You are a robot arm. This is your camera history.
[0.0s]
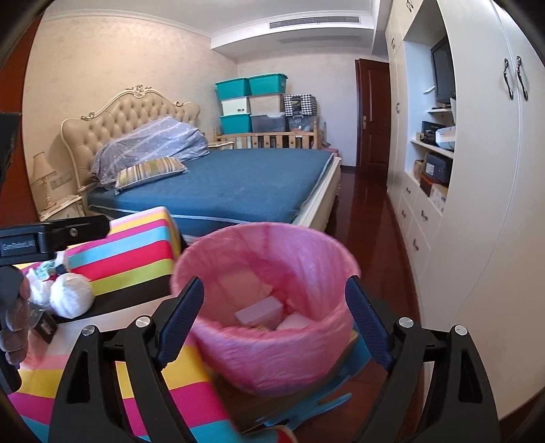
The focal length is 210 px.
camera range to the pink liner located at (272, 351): 0.16 m
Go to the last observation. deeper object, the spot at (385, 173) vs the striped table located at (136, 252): the spot at (385, 173)
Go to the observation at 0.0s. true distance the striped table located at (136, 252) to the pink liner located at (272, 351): 0.31 m
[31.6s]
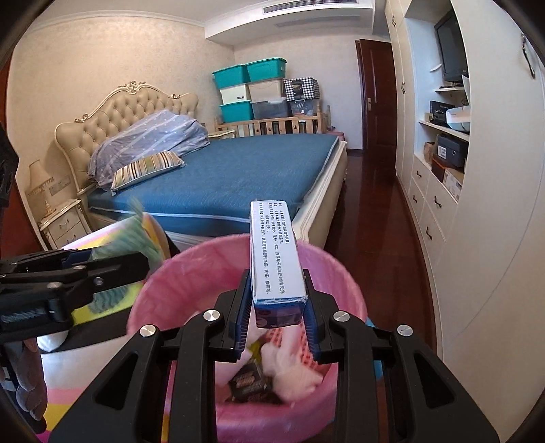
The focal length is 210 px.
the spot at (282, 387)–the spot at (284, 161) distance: 1.08 m
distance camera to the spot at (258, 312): 0.10 m
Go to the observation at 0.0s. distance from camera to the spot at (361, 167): 3.42 m
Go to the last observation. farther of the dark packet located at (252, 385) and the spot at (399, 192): the spot at (399, 192)
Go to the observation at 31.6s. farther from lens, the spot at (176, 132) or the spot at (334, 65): the spot at (334, 65)
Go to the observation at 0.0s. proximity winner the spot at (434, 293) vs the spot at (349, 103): the spot at (434, 293)
